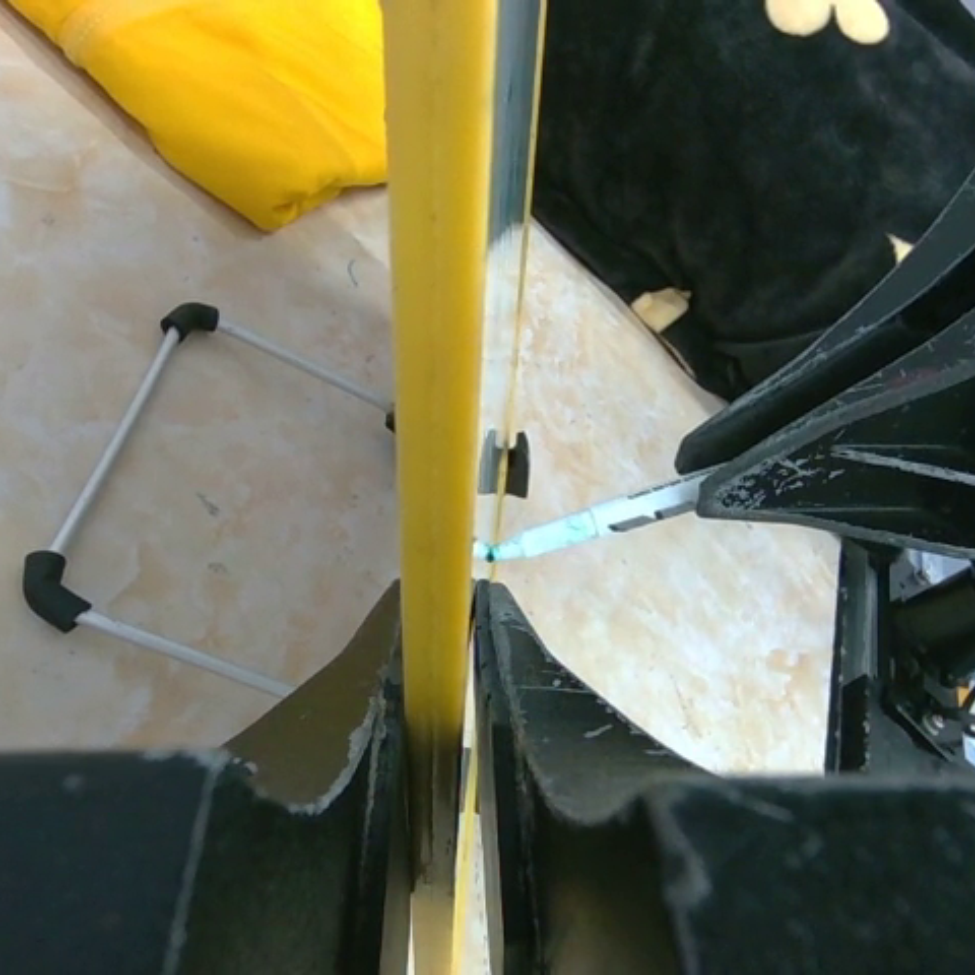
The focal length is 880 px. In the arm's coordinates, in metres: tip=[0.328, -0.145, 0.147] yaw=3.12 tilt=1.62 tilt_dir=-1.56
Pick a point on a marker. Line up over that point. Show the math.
Marker: pixel (657, 502)
Where the gripper would land: (168, 862)
Gap right in the image ≈ 0.075 m
Gap up in the image ≈ 0.071 m
Image right, in the arm's axes = (cos(yaw), sin(yaw)) = (cos(3.12), sin(3.12)) = (-1.000, 0.022)
Image up, in the arm's axes = (-sin(yaw), cos(yaw)) = (-0.022, -1.000)
Move = gap right × image right + gap up × image up = 0.075 × (-1.000, 0.022) + 0.071 × (-0.022, -1.000) = (-0.077, -0.069) m
Goal = tip + move = (0.328, -0.145) + (-0.077, -0.069) = (0.251, -0.214) m
Length of the move = √((-0.077)² + (-0.069)²) = 0.103 m
Already lined up (within 0.02 m)? 0.103 ≥ 0.02, so no
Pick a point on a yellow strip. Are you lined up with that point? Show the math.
Yellow strip: pixel (460, 131)
Where the gripper would land: (168, 862)
Gap right in the image ≈ -0.050 m, ignoring height (the point only appears right of the landing spot because of the viewpoint)
Gap up in the image ≈ -0.030 m, ignoring height (the point only appears above the landing spot because of the viewpoint)
Image right, in the arm's axes = (cos(yaw), sin(yaw)) = (cos(3.12), sin(3.12)) = (-1.000, 0.022)
Image up, in the arm's axes = (-sin(yaw), cos(yaw)) = (-0.022, -1.000)
Move = gap right × image right + gap up × image up = -0.050 × (-1.000, 0.022) + (-0.030) × (-0.022, -1.000) = (0.051, 0.029) m
Goal = tip + move = (0.328, -0.145) + (0.051, 0.029) = (0.379, -0.116) m
Length of the move = √(0.051² + 0.029²) = 0.059 m
Lined up (within 0.02 m)? 0.059 ≥ 0.02, so no
